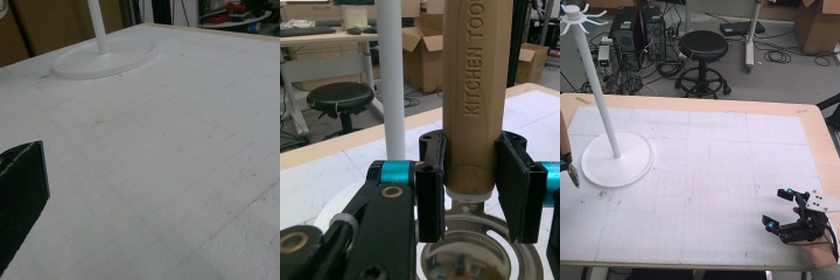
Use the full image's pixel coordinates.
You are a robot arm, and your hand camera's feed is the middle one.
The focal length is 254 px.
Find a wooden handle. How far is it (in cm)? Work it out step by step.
Pixel: (473, 92)
Edges: (443, 94), (504, 98)
Size in the image = sqrt((504 - 443)^2 + (98 - 94)^2) = 61 px
Real size ≈ 2.3 cm
Depth = focal length * real size / size in the image = 254 * 2.3 / 61 = 9.6 cm
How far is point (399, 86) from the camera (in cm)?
21.9
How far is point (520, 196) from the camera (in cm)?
7.8
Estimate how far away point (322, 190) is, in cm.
35.7
